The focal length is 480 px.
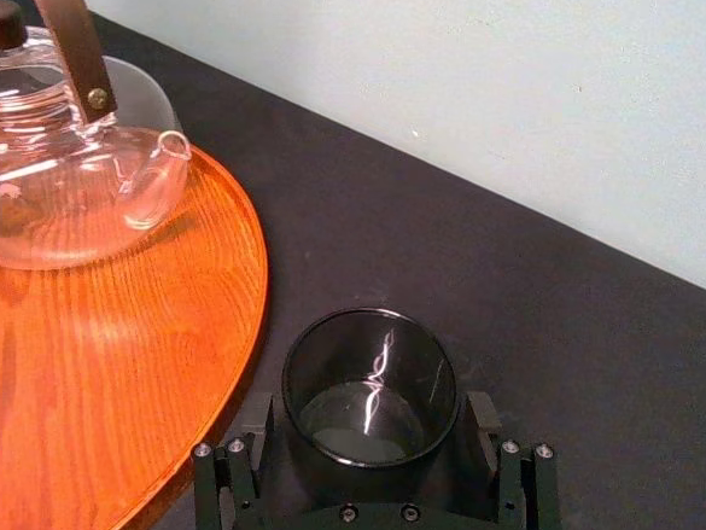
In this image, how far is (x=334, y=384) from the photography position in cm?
23.1

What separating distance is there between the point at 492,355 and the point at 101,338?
0.201m

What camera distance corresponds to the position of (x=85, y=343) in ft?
0.777

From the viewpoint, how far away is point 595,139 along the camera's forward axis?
0.955 ft

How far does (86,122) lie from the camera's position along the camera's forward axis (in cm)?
22.2

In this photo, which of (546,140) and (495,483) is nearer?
(495,483)

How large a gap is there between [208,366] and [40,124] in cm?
14.1

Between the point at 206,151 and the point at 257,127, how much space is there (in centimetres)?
5.0

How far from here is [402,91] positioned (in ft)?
1.164

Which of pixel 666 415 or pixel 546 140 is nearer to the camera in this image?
pixel 666 415

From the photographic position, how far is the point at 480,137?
338 millimetres

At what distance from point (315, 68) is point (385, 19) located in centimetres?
8.3

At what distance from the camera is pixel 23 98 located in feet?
0.730

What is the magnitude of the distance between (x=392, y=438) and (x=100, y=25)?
1.788 ft

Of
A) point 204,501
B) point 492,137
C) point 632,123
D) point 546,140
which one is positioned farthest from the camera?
point 492,137

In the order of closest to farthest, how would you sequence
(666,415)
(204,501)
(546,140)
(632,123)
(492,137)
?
(204,501) → (666,415) → (632,123) → (546,140) → (492,137)

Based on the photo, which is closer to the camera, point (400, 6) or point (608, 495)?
point (608, 495)

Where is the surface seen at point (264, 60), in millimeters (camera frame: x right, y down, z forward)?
(-79, -183, 424)

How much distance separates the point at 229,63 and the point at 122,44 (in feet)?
0.434

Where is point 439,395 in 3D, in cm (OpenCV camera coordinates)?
(3.5, 5.3, 19.2)

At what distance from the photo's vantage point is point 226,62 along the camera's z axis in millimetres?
456

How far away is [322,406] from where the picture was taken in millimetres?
225

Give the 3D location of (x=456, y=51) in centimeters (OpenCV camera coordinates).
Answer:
(6.8, -14.1, 31.2)
